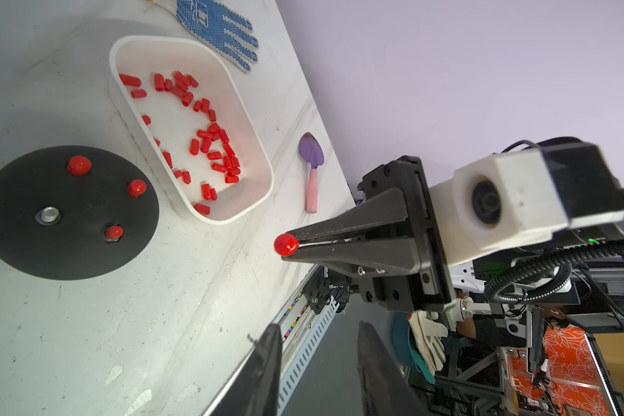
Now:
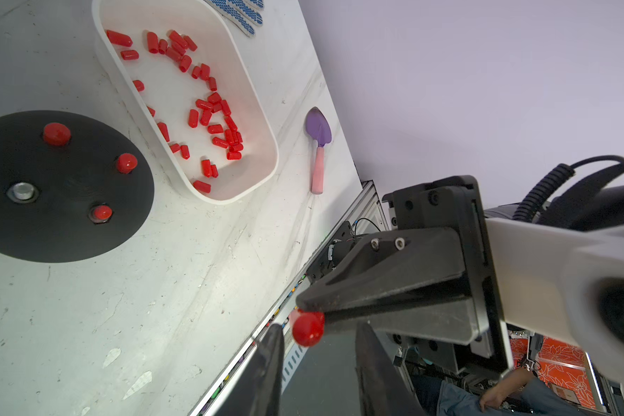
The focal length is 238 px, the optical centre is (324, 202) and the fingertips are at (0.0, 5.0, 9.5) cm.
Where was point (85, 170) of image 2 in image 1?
[102, 195]
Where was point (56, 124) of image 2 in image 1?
[79, 156]
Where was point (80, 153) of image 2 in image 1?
[98, 181]
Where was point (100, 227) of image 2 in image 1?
[111, 246]
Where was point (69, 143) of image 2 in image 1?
[89, 172]
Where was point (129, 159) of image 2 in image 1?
[139, 184]
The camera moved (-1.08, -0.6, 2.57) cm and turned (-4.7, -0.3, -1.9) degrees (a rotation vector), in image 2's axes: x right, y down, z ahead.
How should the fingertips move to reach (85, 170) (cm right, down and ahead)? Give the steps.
In image 1: (102, 195)
Lens distortion: small
Without the rotation = (102, 195) rotated by (4.7, 0.3, 1.9) degrees = (103, 168)
Parallax in x = 103 - 85 = 18 px
Pixels from centre = 103 - 324 = -221 px
Depth = (focal length * move right - pixels from centre * move ahead) / parallax = (238 * (-1.08) - (-221) * 2.57) / 18 = (-257.04 - (-567.97)) / 18 = 310.93 / 18 = 17.3 cm
Right of the camera = (x - centre x) * depth / focal length = (85 - 324) * 17.3 / 238 = -17.4 cm
Down from the camera = (y - centre y) * depth / focal length = (170 - 202) * 17.3 / 238 = -2.3 cm
Offset = (right, down, depth) - fingertips = (-17.4, -2.3, 17.3) - (0.0, 5.0, 9.5) = (-17.4, -7.3, 7.8) cm
Would the fingertips close on that exact spot? no
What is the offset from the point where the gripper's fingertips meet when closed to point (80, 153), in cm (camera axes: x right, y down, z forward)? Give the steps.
In image 1: (98, 181)
Lens distortion: small
Without the rotation = (98, 181) rotated by (4.7, 0.3, 1.9) degrees = (99, 154)
Parallax in x = 99 - 80 = 19 px
Pixels from centre = 99 - 324 = -225 px
Depth = (focal length * move right - pixels from centre * move ahead) / parallax = (238 * (-1.08) - (-225) * 2.57) / 19 = (-257.04 - (-578.25)) / 19 = 321.21 / 19 = 16.9 cm
Right of the camera ≈ -17.4 cm
Down from the camera ≈ -3.3 cm
Offset = (right, down, depth) - fingertips = (-17.4, -3.3, 16.9) - (0.0, 5.0, 9.5) = (-17.4, -8.3, 7.4) cm
Would the fingertips close on that exact spot? no
